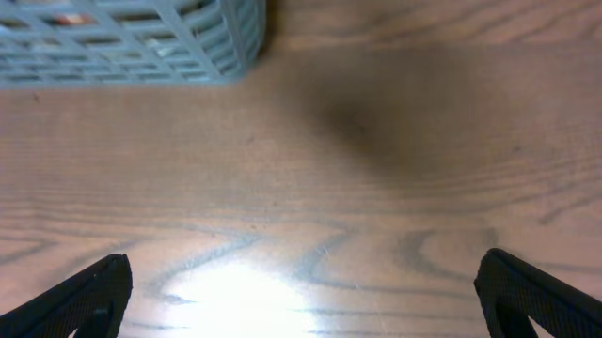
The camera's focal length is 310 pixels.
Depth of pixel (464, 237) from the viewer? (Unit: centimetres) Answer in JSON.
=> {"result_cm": 27.9}
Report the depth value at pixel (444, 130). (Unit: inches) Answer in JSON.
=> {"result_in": 11.5}
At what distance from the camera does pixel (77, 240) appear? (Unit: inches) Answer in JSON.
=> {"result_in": 11.3}
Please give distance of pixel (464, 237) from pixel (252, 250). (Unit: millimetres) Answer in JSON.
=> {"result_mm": 195}
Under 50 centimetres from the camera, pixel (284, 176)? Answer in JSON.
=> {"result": true}
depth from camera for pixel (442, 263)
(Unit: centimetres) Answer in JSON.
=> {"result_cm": 27.7}
